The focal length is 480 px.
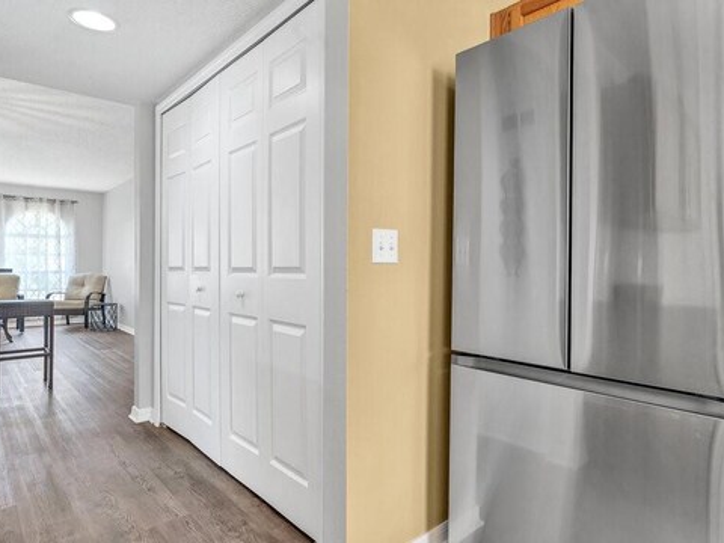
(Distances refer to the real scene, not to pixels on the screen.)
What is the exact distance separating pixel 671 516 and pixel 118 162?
671 cm

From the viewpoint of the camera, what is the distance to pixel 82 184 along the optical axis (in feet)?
26.5

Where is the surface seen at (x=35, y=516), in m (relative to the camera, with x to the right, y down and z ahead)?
(-1.35, 1.02, 2.03)

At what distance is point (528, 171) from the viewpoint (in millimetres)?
1390

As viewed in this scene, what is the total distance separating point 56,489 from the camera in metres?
2.26

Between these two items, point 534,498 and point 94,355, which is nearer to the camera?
point 534,498

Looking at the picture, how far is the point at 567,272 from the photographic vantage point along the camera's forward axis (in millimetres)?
1299

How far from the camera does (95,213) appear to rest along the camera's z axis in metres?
8.82

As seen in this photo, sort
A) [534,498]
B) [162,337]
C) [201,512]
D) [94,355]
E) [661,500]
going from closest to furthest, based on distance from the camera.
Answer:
[661,500] < [534,498] < [201,512] < [162,337] < [94,355]

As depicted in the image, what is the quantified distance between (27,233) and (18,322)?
177 centimetres

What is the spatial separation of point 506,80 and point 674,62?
1.50 ft

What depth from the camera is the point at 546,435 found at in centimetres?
134

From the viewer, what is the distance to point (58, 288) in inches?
333

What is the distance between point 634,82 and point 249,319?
1728mm

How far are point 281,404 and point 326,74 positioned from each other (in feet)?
4.21

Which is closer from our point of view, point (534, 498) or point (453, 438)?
point (534, 498)

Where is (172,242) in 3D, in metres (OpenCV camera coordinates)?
(-1.15, -0.18, 2.97)

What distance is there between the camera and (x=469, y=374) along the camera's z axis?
157cm

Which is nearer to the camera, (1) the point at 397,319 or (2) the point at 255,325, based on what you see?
(1) the point at 397,319

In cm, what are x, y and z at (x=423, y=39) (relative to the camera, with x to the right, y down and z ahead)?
(22, -81, 167)

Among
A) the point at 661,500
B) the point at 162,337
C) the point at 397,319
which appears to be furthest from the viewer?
the point at 162,337

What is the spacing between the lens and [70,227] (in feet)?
28.1

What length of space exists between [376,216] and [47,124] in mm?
4490
